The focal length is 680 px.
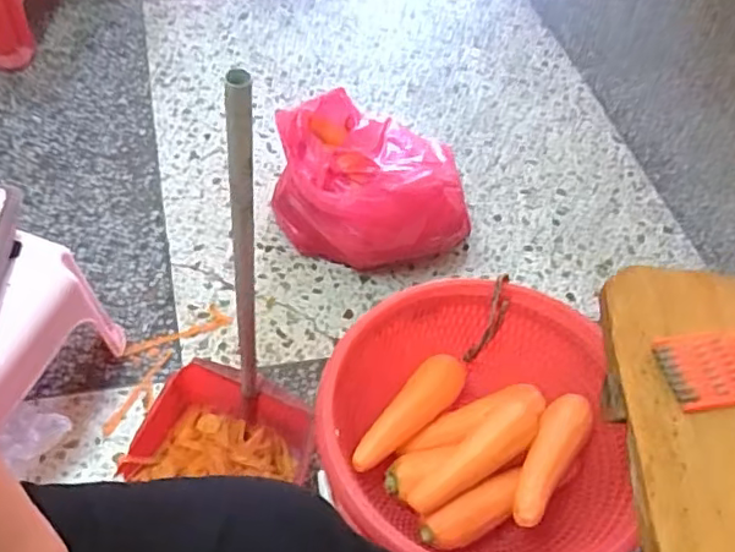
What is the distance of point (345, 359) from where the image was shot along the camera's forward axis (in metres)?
0.733

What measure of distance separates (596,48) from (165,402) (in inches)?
58.62

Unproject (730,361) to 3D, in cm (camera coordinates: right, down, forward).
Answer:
(26.5, 6.5, 52.7)

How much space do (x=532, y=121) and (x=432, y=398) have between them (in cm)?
103.3

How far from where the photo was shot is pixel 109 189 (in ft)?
4.390

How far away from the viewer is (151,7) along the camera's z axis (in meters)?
1.711

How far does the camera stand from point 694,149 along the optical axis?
1.667 metres

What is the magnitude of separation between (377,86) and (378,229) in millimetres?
634

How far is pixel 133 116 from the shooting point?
1484 mm

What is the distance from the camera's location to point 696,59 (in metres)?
1.849

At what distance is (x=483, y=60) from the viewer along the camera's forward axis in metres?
1.804

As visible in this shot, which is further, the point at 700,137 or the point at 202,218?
the point at 700,137

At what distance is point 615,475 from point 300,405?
1.459 ft

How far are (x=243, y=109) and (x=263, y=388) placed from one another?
20.69 inches

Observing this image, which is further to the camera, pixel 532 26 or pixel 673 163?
pixel 532 26

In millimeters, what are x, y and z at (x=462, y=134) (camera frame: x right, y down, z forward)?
(208, -315, 1597)

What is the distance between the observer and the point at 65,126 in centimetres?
143.5

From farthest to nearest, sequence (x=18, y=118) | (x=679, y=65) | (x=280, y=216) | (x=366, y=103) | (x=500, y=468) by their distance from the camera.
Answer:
(x=679, y=65) → (x=366, y=103) → (x=18, y=118) → (x=280, y=216) → (x=500, y=468)

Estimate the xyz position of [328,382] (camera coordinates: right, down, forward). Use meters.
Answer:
(-0.043, 0.114, 0.714)

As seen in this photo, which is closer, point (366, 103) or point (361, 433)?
point (361, 433)

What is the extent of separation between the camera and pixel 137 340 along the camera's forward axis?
3.744 feet

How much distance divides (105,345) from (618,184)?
1116 millimetres

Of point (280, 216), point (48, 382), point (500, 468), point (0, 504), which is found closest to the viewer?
point (0, 504)
